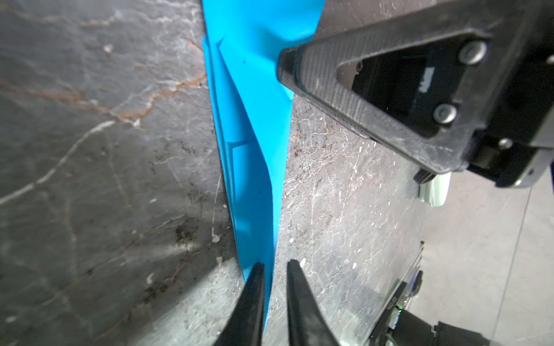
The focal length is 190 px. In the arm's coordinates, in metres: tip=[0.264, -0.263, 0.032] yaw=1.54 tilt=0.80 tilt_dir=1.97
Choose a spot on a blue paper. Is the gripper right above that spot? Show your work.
Blue paper: pixel (252, 146)
Going straight down, the gripper lands at: (254, 260)
Offset right in the image ≈ 0.000 m
Offset up in the image ≈ 0.058 m
Image right, in the arm's axes = (cos(yaw), sin(yaw)) = (cos(1.54), sin(1.54)) = (0.031, 1.000)
Image up, in the arm's axes = (-sin(yaw), cos(yaw)) = (-1.000, 0.031)
Move = offset right × image right + offset up × image up = 0.000 × (0.031, 1.000) + 0.058 × (-1.000, 0.031) = (-0.058, 0.002) m
New position = tip + move = (0.264, -0.263) + (-0.058, 0.002) = (0.206, -0.261) m
Length of the move = √((-0.058)² + 0.002²) = 0.058 m
Lined up (within 0.02 m)? 0.058 ≥ 0.02, so no
